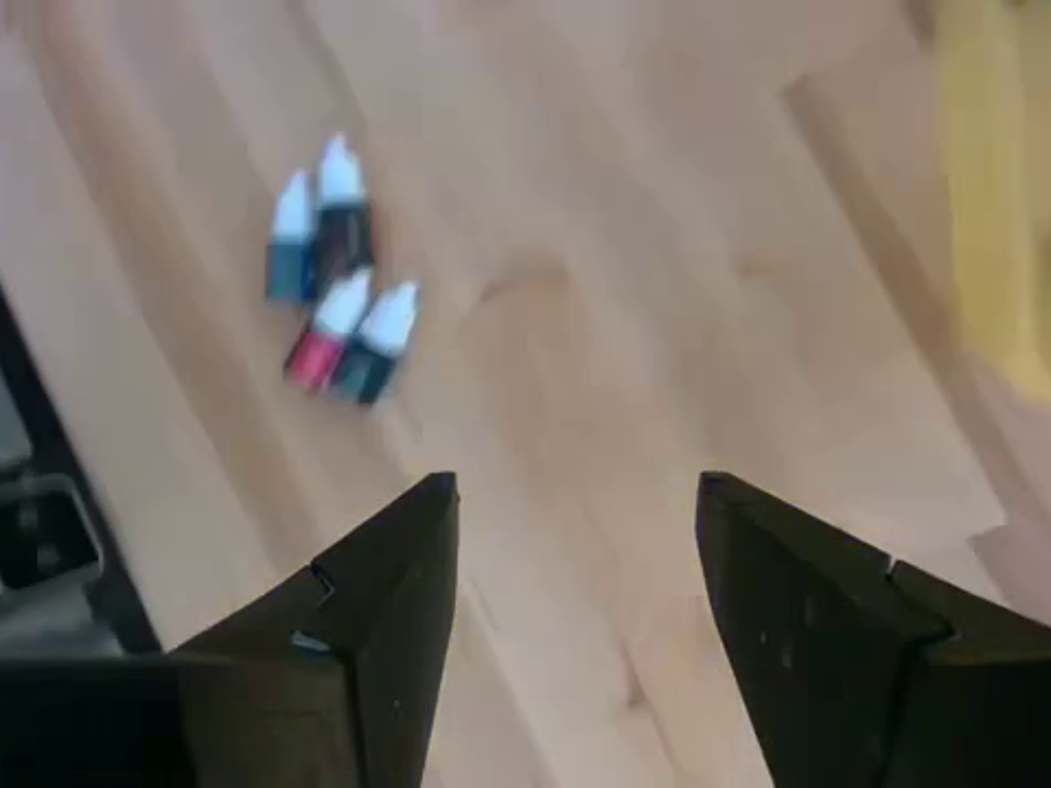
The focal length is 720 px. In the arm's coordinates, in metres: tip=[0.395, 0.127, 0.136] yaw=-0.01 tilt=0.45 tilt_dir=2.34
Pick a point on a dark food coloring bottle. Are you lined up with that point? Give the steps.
Dark food coloring bottle: pixel (344, 211)
Spot straight below the gripper: (687, 426)
Offset right in the image ≈ -0.120 m
Offset up in the image ≈ 0.076 m
Image right, in the arm's axes = (cos(yaw), sin(yaw)) = (cos(-0.01), sin(-0.01)) = (1.000, -0.010)
Image up, in the arm's axes = (-sin(yaw), cos(yaw)) = (0.010, 1.000)
Move = offset right * image right + offset up * image up = -0.120 * (1.000, -0.010) + 0.076 * (0.010, 1.000) = (-0.119, 0.077) m
Target = tip + move = (0.395, 0.127) + (-0.119, 0.077) = (0.276, 0.204) m
Length of the move = sqrt((-0.119)^2 + 0.077^2) = 0.142 m
Lined up (within 0.02 m)? 0.142 >= 0.02, so no
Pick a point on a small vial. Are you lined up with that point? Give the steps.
Small vial: pixel (292, 265)
Spot straight below the gripper: (687, 426)
Offset right in the image ≈ -0.141 m
Offset up in the image ≈ 0.057 m
Image right, in the arm's axes = (cos(yaw), sin(yaw)) = (cos(-0.01), sin(-0.01)) = (1.000, -0.010)
Image up, in the arm's axes = (-sin(yaw), cos(yaw)) = (0.010, 1.000)
Move = offset right * image right + offset up * image up = -0.141 * (1.000, -0.010) + 0.057 * (0.010, 1.000) = (-0.140, 0.058) m
Target = tip + move = (0.395, 0.127) + (-0.140, 0.058) = (0.255, 0.185) m
Length of the move = sqrt((-0.140)^2 + 0.058^2) = 0.152 m
Lined up (within 0.02 m)? 0.152 >= 0.02, so no
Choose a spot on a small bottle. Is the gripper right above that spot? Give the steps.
Small bottle: pixel (379, 342)
Spot straight below the gripper: (687, 426)
Offset right in the image ≈ -0.106 m
Offset up in the image ≈ 0.028 m
Image right, in the arm's axes = (cos(yaw), sin(yaw)) = (cos(-0.01), sin(-0.01)) = (1.000, -0.010)
Image up, in the arm's axes = (-sin(yaw), cos(yaw)) = (0.010, 1.000)
Move = offset right * image right + offset up * image up = -0.106 * (1.000, -0.010) + 0.028 * (0.010, 1.000) = (-0.106, 0.029) m
Target = tip + move = (0.395, 0.127) + (-0.106, 0.029) = (0.289, 0.156) m
Length of the move = sqrt((-0.106)^2 + 0.029^2) = 0.110 m
Lined up (within 0.02 m)? 0.110 >= 0.02, so no
